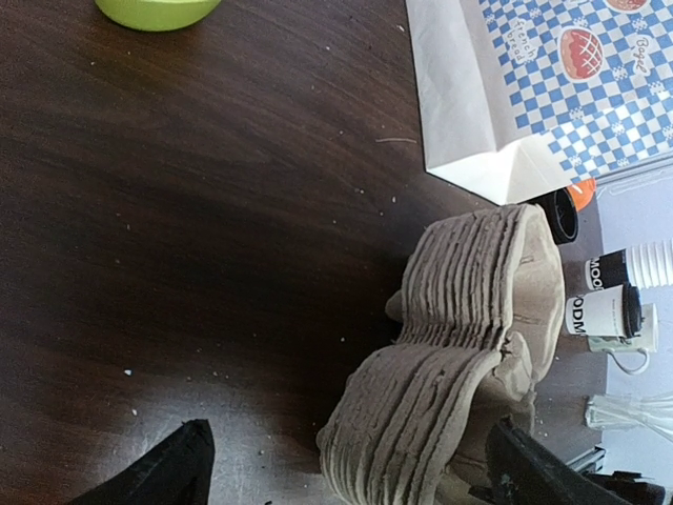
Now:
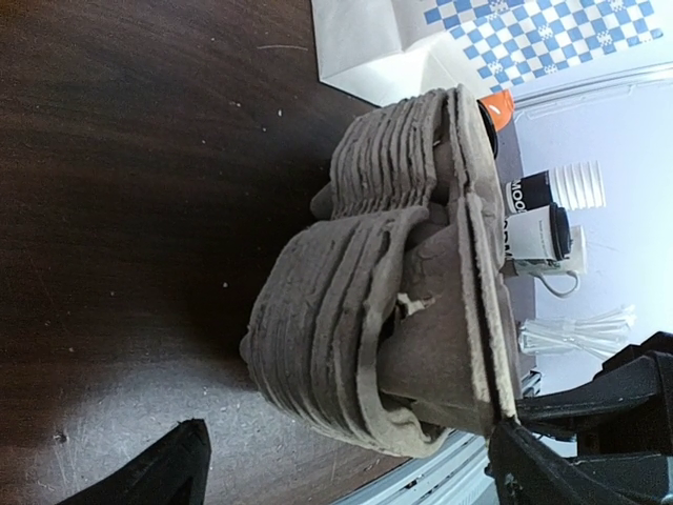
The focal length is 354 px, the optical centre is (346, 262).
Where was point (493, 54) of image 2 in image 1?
[573, 148]
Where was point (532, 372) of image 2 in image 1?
[597, 449]
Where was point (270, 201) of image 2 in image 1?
[383, 275]
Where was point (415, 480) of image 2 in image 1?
out of view
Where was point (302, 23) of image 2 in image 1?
[411, 117]
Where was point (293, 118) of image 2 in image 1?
[404, 204]
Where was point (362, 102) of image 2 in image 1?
[460, 189]
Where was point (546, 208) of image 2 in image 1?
[619, 288]
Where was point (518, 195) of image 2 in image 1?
[596, 272]
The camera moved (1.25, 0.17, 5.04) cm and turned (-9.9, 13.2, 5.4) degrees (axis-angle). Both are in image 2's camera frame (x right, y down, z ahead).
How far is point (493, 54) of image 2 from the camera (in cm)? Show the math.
Match in image 1: (573, 148)
Lens distortion: too large to triangulate
Depth ≈ 25.9 cm
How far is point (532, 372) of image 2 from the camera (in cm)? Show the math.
Match in image 1: (597, 449)
Lens distortion: too large to triangulate
Depth ≈ 76.4 cm
